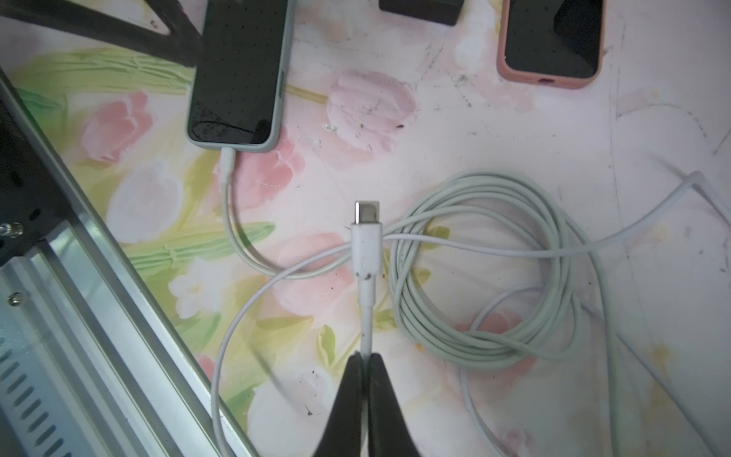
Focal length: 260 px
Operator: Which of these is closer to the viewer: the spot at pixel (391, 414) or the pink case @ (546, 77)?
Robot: spot at pixel (391, 414)
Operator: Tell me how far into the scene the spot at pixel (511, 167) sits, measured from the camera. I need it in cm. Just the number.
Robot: 20.0
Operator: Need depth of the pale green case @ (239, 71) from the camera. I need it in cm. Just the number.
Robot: 21.2
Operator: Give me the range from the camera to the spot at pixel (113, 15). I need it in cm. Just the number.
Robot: 23.6
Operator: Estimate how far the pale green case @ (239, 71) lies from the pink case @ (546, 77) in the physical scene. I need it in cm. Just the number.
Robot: 24.6
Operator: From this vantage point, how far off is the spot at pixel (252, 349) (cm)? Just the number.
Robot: 19.2
